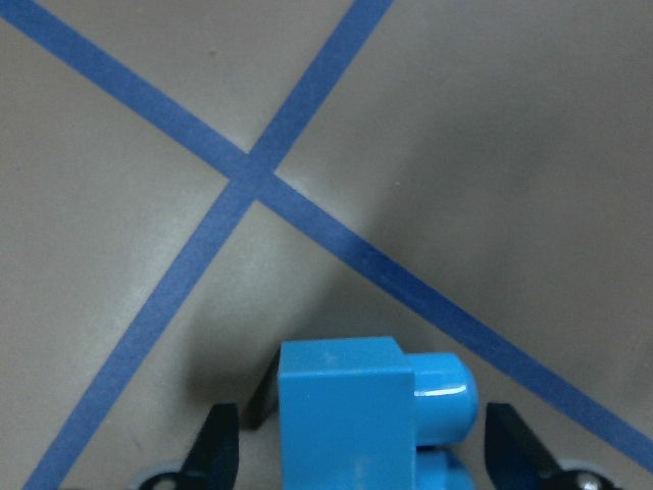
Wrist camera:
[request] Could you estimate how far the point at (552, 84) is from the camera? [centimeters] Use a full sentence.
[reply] In this image, the depth of the point at (552, 84) is roughly 15.5 centimeters.
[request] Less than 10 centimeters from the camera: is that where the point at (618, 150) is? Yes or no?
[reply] no
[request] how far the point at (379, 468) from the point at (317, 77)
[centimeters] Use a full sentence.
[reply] As the crow flies, the point at (379, 468) to the point at (317, 77) is 11.8 centimeters.
